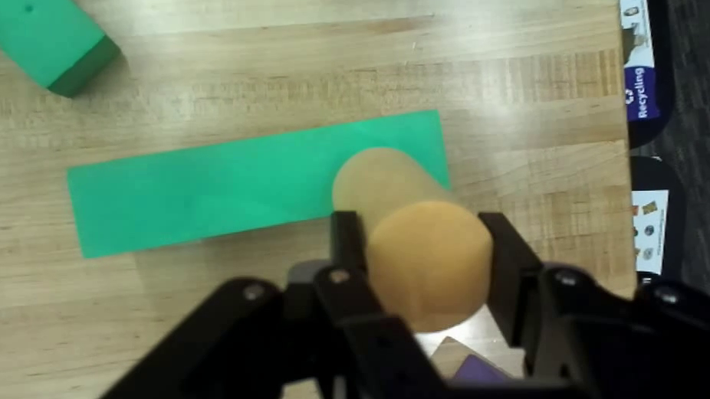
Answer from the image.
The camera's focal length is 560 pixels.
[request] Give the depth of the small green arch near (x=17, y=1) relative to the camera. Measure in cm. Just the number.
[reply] 23.6
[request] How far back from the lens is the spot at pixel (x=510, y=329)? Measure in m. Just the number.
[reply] 0.146
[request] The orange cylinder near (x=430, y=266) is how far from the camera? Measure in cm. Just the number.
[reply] 15.1
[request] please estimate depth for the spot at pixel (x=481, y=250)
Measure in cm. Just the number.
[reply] 15.3
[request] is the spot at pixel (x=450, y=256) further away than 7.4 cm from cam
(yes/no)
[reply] Yes
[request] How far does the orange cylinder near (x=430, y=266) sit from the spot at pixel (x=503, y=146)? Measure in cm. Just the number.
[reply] 19.2
